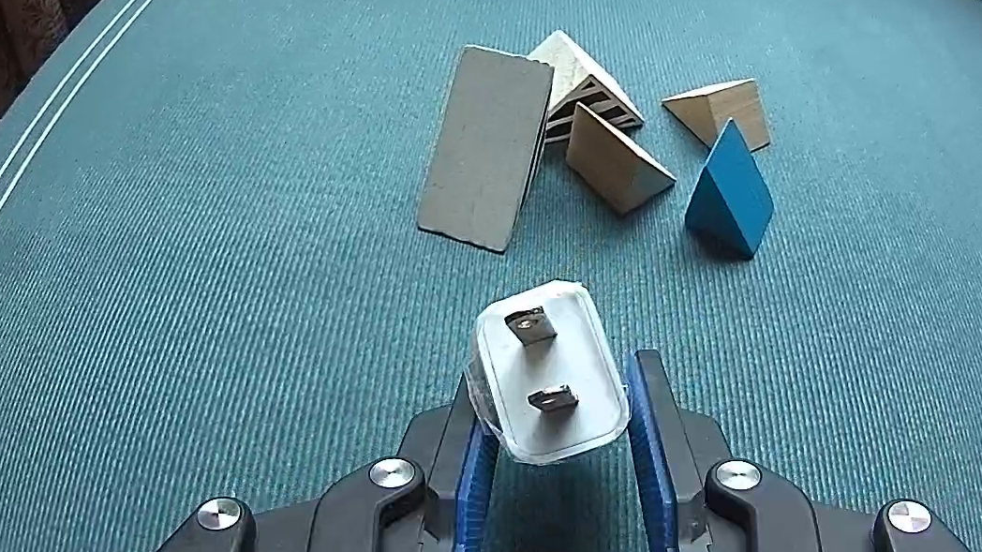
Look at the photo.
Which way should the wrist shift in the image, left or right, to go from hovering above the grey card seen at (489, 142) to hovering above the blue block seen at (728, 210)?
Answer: right
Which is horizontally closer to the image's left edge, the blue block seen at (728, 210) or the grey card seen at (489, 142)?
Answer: the grey card
